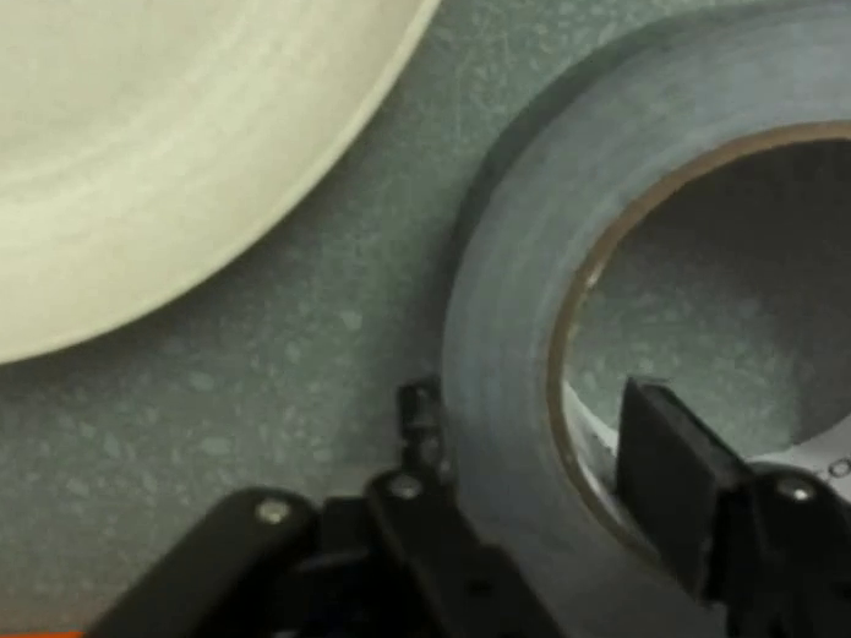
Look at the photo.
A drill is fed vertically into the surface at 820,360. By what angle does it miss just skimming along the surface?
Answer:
approximately 90°
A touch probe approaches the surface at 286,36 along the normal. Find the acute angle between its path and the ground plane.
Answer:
approximately 63°
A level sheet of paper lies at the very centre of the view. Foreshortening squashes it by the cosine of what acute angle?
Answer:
approximately 18°
